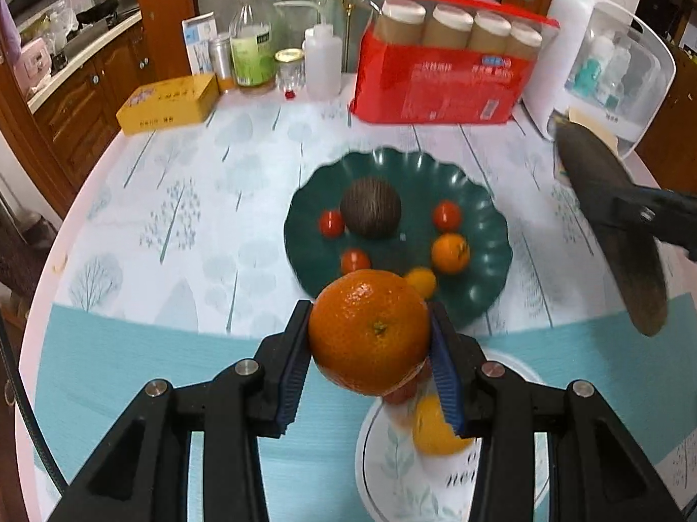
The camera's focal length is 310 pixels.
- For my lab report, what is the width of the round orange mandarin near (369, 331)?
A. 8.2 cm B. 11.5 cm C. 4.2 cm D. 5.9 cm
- C
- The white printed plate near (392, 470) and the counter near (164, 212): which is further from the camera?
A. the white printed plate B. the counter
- B
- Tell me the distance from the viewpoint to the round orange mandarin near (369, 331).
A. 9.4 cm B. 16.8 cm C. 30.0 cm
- A
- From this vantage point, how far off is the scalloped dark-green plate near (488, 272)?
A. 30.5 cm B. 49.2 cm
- A
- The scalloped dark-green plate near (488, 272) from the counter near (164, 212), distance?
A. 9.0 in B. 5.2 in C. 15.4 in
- C
